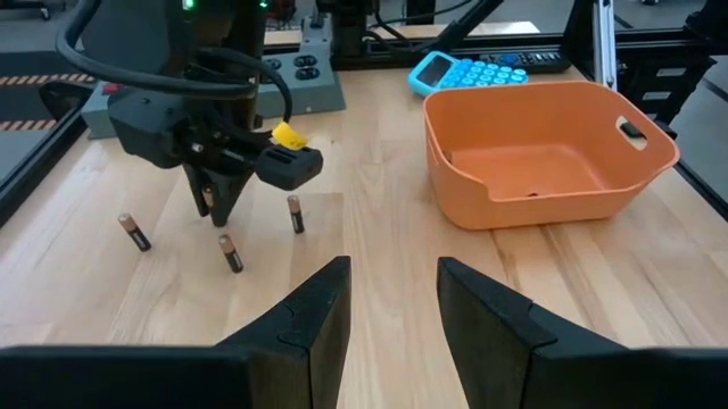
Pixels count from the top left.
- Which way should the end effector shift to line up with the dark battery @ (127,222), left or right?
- Left
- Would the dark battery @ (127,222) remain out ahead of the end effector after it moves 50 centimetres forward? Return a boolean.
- False
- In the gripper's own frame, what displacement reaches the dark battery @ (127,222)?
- Left by 22.1 centimetres, down by 6.6 centimetres, forward by 20.1 centimetres
